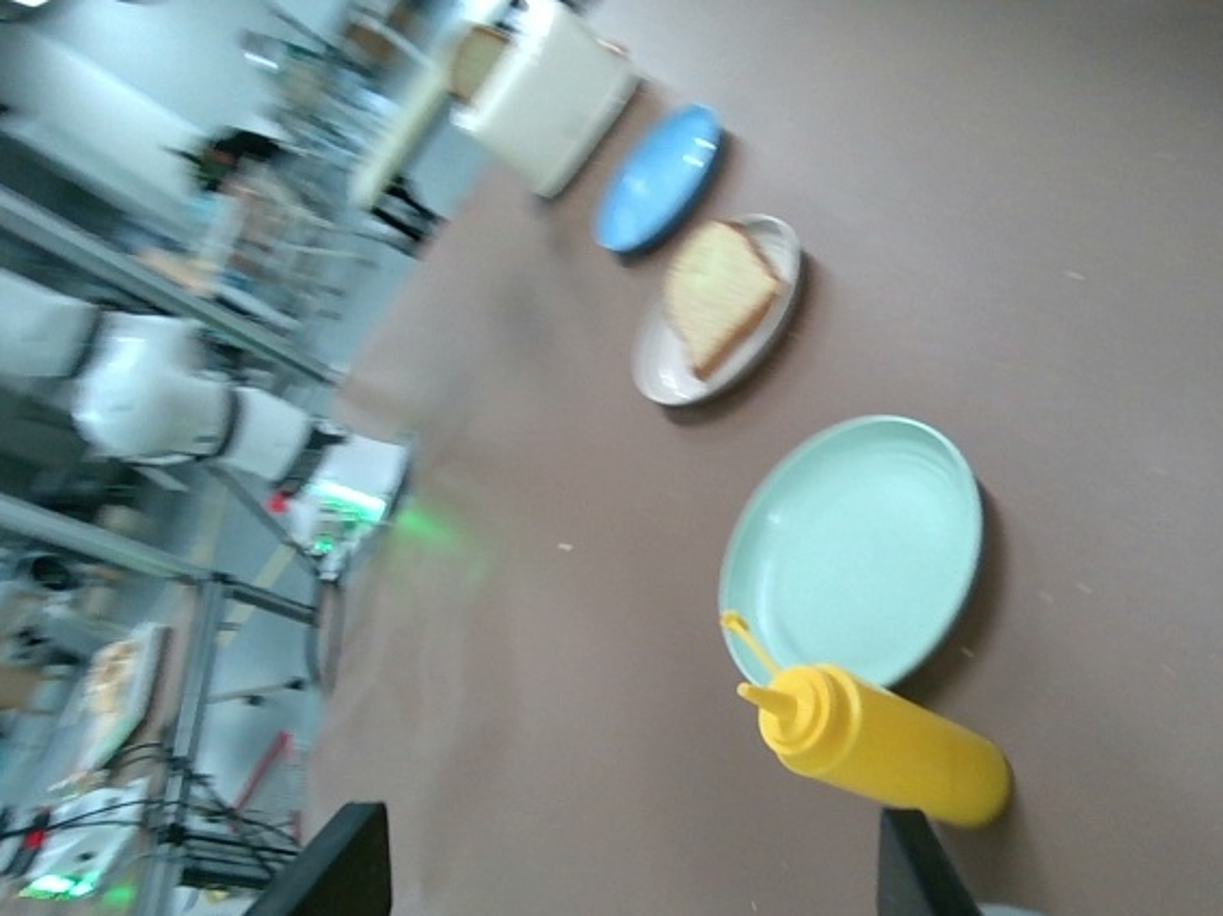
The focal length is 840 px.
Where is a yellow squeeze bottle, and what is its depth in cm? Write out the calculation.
Pixel: (837, 729)
Edges: (829, 783), (877, 686)
Apparent size = √((877 - 829)² + (783 - 686)²) = 108 px
Real size ≈ 4.5 cm
Distance = focal length × real size / apparent size = 840 × 4.5 / 108 = 35.0 cm
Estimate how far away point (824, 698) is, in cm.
33.8
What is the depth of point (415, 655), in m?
0.968
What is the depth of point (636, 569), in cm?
72.9
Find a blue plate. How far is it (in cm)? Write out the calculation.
Pixel: (660, 182)
Edges: (615, 252), (707, 108)
Apparent size = √((707 - 615)² + (252 - 108)²) = 171 px
Real size ≈ 19.4 cm
Distance = focal length × real size / apparent size = 840 × 19.4 / 171 = 95.3 cm
